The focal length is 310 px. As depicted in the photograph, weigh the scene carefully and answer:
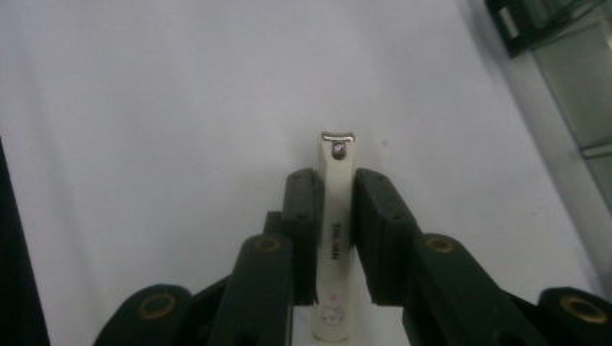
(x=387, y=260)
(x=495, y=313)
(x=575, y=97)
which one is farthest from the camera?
(x=575, y=97)

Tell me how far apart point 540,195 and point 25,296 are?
20.4 centimetres

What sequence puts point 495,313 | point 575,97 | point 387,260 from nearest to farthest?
point 495,313 < point 387,260 < point 575,97

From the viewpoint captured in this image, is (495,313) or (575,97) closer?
(495,313)

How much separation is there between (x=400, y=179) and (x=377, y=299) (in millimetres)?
62

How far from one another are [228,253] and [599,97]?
14.5cm

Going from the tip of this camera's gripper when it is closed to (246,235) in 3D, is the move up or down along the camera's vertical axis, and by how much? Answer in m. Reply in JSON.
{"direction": "down", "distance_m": 0.018}

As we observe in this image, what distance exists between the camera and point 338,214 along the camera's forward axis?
89 millimetres

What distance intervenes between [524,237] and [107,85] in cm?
17.8

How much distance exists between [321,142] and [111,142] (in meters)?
0.091

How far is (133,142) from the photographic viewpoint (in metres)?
0.125

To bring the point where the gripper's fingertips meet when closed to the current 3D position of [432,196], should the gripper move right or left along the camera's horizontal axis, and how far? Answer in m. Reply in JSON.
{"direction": "right", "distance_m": 0.042}

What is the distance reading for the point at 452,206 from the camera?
4.89 inches

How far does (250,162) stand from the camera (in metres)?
0.125

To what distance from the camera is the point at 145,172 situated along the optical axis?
0.124 meters

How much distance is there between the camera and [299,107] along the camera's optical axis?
12.7 cm

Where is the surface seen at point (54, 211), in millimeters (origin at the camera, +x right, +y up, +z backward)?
(-98, -15, -122)

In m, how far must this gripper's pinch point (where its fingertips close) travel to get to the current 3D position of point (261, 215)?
0.030

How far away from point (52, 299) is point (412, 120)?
156mm

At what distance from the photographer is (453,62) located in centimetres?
13.0

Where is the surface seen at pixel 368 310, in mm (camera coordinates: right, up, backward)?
(24, -52, -119)

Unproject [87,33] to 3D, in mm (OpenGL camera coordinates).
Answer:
(-90, 58, -129)

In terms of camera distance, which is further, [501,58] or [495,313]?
[501,58]

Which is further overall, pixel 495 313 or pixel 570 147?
pixel 570 147

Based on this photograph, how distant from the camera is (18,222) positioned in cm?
12.1

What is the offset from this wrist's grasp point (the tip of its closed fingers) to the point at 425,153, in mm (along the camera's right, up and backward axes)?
(39, 14, -14)

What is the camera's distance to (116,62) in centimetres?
12.8
